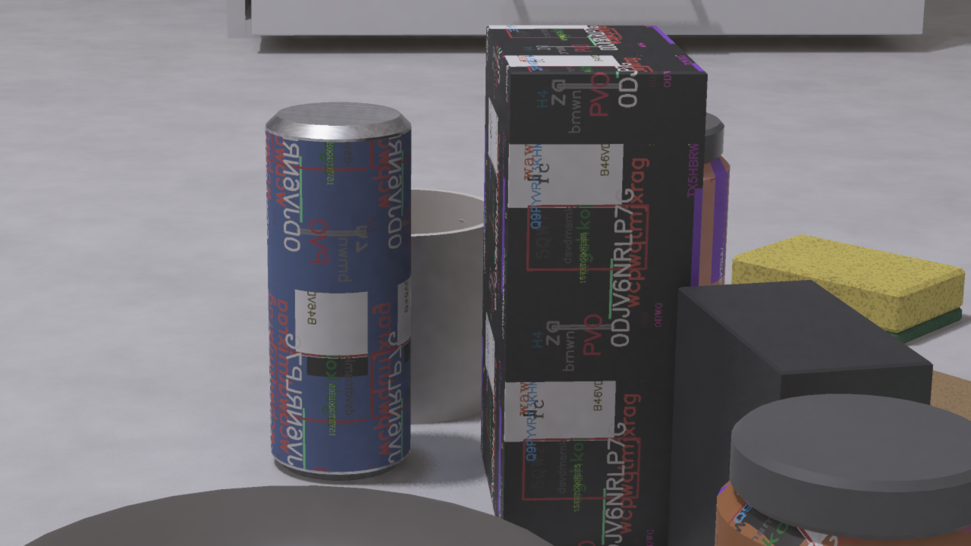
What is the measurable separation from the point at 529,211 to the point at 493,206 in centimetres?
5.9

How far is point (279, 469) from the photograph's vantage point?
749mm

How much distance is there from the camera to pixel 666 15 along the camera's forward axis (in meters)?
1.675

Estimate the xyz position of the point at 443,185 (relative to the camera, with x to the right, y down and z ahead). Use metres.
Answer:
(-0.025, -0.053, 1.205)

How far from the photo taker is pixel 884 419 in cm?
50.7

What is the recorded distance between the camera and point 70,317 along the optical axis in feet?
3.061

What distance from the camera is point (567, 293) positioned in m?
0.651

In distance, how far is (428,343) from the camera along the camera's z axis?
2.593ft

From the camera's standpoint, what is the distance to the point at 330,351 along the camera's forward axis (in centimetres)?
72.1

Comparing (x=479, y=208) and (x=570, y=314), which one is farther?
(x=479, y=208)

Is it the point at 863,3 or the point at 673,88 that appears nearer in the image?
the point at 673,88

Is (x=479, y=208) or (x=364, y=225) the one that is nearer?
(x=364, y=225)

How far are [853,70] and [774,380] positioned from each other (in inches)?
42.98

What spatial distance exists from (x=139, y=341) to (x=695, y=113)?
0.353 meters

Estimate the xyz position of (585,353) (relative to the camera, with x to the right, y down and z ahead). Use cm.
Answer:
(3.3, 2.6, 65.8)

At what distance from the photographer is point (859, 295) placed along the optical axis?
912mm

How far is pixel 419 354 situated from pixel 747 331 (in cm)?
22.0

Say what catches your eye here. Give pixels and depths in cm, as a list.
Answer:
- sponge (864, 281): 91.5 cm
